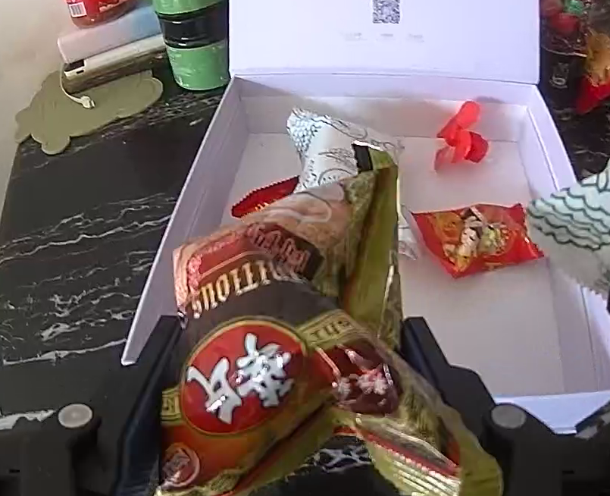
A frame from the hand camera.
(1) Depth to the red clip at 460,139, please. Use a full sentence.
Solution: From where the picture was taken, the red clip at 460,139 is about 11.7 in away.
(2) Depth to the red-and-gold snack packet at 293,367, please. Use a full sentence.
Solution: From where the picture was taken, the red-and-gold snack packet at 293,367 is about 2.8 in away.
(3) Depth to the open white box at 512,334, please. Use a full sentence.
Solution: From where the picture was taken, the open white box at 512,334 is about 9.5 in away.
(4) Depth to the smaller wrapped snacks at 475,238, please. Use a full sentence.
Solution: From where the picture was taken, the smaller wrapped snacks at 475,238 is about 9.8 in away.
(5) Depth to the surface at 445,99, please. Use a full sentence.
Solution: From where the picture was taken, the surface at 445,99 is about 12.2 in away.
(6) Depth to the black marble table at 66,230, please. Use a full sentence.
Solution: From where the picture was taken, the black marble table at 66,230 is about 12.6 in away.
